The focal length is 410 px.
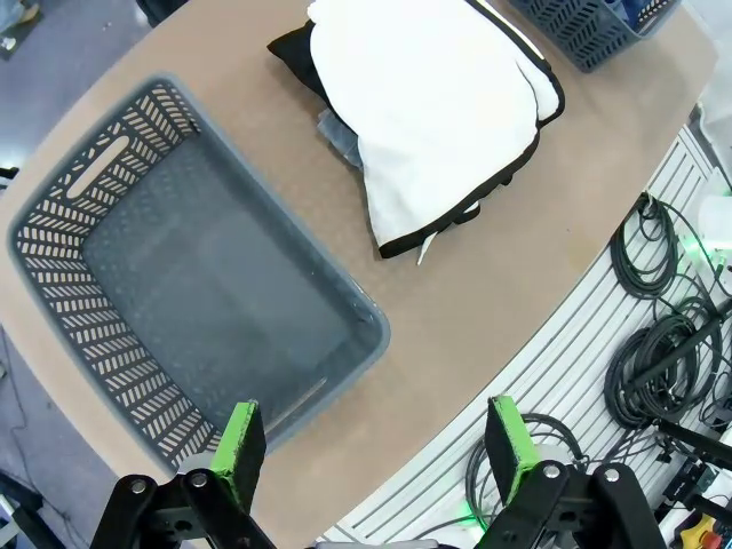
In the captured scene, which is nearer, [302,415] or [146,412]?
[302,415]

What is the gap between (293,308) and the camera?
1.374 feet

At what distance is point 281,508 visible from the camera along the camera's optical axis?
41.5 centimetres

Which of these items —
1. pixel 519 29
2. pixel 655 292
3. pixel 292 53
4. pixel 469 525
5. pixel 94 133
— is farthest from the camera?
pixel 655 292

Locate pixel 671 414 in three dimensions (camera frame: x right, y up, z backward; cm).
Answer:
(55.2, -24.8, -56.2)

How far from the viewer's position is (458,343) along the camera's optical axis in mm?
436

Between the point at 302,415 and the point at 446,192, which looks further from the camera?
the point at 446,192

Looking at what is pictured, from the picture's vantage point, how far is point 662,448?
0.602 metres

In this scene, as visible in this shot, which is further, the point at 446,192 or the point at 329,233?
the point at 329,233

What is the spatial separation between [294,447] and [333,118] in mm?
352

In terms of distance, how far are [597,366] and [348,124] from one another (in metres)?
0.554

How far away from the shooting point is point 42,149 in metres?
0.400

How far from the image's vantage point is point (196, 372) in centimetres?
41.0

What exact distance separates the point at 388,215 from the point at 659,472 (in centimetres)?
75.1

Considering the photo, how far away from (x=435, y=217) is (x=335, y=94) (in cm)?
14.7

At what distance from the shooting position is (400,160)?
37.3 centimetres

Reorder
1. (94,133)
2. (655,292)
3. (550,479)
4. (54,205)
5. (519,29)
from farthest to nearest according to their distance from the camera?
1. (655,292)
2. (519,29)
3. (54,205)
4. (94,133)
5. (550,479)

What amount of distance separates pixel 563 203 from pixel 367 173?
24.2 cm

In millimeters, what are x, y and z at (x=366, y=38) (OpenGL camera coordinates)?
(3, 221, -340)

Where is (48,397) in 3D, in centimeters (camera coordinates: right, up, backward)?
(-120.0, -46.2, -120.0)

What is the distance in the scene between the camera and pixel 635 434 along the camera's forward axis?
58.3 centimetres

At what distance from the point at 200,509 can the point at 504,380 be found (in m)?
0.571

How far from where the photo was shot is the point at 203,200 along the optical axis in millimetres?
413
